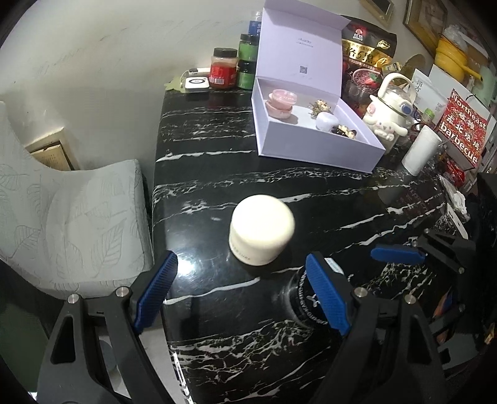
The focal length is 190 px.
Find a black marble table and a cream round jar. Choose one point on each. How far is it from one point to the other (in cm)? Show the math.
Black marble table: at (217, 139), depth: about 29.1 cm
Cream round jar: at (261, 229), depth: about 14.6 cm
Gap across the image: about 12.9 cm
Depth gap = 29.1 - 14.6 = 14.5 cm
Straight-line distance = sqrt(gap across the image^2 + depth gap^2) = sqrt(12.9^2 + 14.5^2) = 19.4 cm
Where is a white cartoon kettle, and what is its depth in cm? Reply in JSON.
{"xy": [389, 105], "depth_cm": 26.6}
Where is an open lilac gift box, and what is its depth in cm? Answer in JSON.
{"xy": [313, 130], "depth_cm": 24.1}
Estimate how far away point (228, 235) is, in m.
0.19
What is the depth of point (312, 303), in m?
0.13
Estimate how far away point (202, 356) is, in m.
0.12
